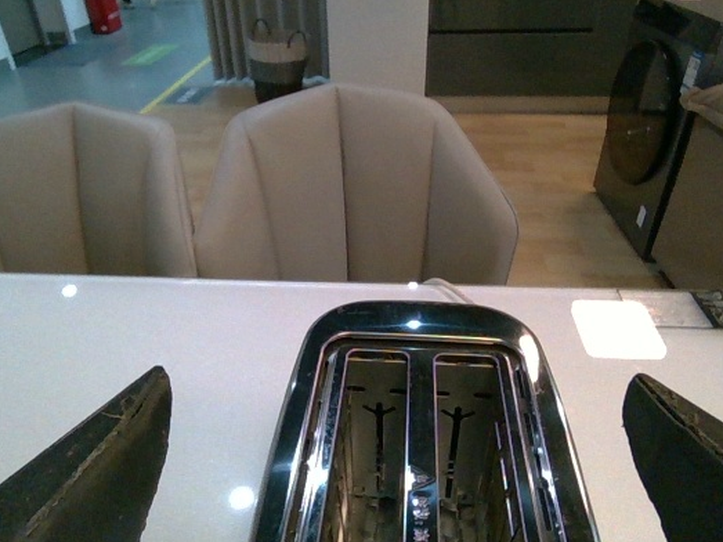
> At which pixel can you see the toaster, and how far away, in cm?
420,468, 27.0 cm
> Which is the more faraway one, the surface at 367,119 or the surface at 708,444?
the surface at 367,119
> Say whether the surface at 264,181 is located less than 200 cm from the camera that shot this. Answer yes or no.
yes
